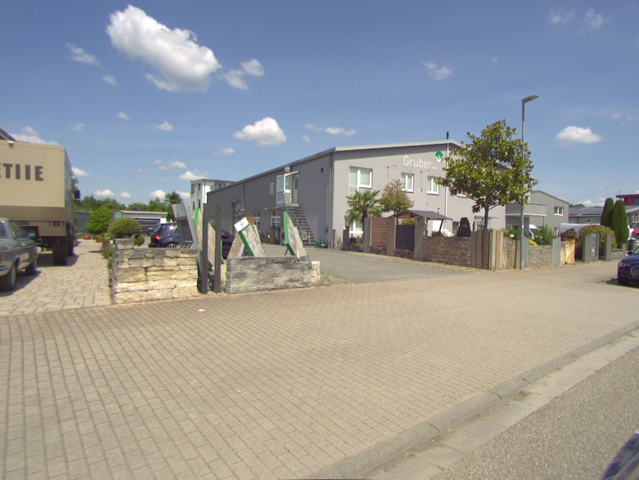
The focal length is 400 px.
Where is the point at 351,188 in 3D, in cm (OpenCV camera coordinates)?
(211, -325, 2570)

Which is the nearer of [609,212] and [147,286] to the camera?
[147,286]

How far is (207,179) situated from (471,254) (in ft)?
167

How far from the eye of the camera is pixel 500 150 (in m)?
15.9

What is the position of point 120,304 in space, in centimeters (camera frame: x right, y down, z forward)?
(-322, 100, 653)

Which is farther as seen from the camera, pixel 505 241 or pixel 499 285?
pixel 505 241

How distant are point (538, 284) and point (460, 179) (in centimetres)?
635

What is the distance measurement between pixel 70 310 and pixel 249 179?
113 ft

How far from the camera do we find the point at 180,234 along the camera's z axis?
8.61m

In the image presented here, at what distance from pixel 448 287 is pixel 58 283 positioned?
9.01m

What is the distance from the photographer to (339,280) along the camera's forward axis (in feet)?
33.1

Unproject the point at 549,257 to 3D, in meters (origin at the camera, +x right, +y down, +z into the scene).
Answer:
(10.35, 0.73, 17.56)

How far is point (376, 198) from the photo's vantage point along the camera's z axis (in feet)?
74.6

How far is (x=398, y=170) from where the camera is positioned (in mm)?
27202

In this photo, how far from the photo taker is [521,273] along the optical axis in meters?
13.3

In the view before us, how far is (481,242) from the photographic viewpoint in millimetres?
14987

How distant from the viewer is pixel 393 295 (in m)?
8.36

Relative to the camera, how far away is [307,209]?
92.7 feet

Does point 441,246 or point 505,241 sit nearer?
point 505,241

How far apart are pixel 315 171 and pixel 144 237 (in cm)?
1882

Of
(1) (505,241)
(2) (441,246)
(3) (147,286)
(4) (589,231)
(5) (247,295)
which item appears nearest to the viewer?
(3) (147,286)

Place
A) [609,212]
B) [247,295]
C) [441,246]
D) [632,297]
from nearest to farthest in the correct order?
[247,295], [632,297], [441,246], [609,212]

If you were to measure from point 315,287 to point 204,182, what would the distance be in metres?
54.9
